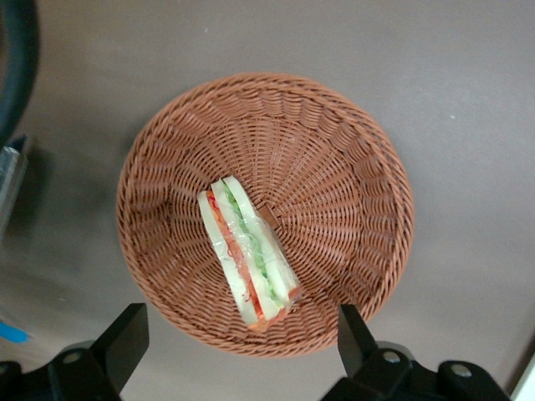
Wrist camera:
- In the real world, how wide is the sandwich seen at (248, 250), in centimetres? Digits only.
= 5.4
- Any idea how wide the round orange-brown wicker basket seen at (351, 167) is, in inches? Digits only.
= 11.4
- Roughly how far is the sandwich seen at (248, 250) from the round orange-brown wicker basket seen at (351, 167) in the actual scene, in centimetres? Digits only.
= 14.1
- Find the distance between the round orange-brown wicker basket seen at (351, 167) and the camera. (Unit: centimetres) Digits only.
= 34.0
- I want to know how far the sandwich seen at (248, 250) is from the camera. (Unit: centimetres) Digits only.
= 28.8
